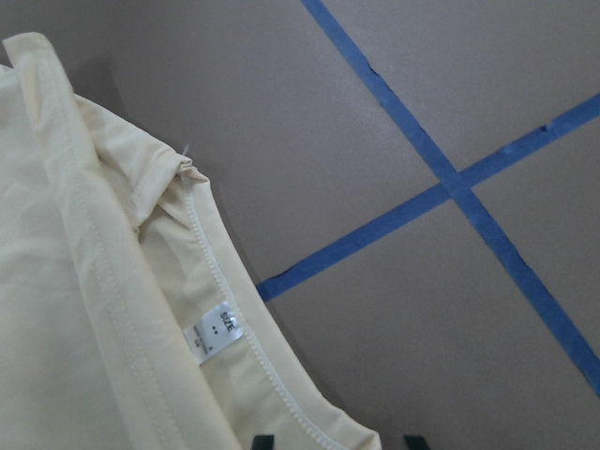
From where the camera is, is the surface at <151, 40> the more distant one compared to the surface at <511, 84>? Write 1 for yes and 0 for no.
1

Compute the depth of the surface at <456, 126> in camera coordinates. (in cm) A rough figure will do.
22 cm.

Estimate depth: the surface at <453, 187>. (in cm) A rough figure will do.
21 cm.

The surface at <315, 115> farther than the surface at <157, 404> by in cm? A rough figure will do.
5 cm.

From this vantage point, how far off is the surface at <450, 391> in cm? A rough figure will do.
18 cm.

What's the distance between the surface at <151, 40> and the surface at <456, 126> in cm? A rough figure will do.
20 cm.

